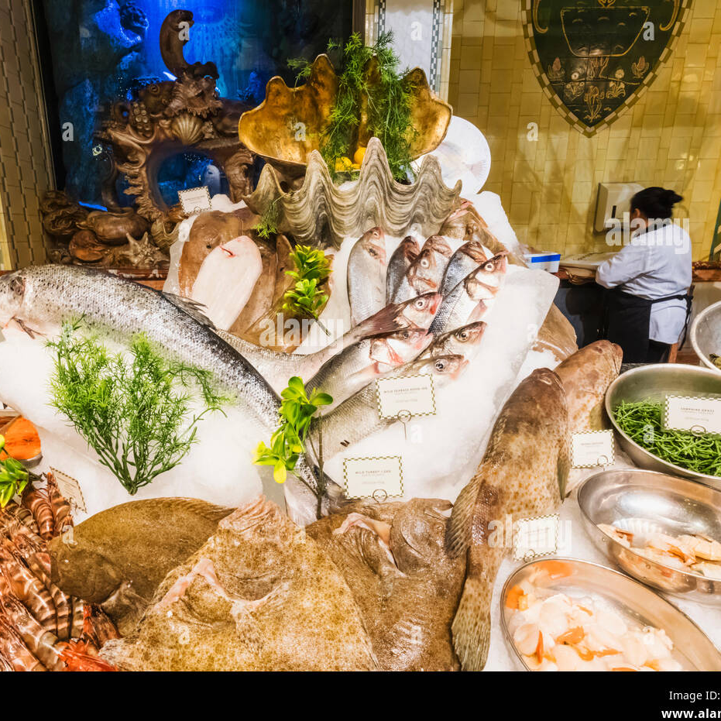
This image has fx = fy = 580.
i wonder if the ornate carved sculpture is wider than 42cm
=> yes
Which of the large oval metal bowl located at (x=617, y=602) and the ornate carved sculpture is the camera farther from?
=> ornate carved sculpture
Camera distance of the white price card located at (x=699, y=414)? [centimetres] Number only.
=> 93.5
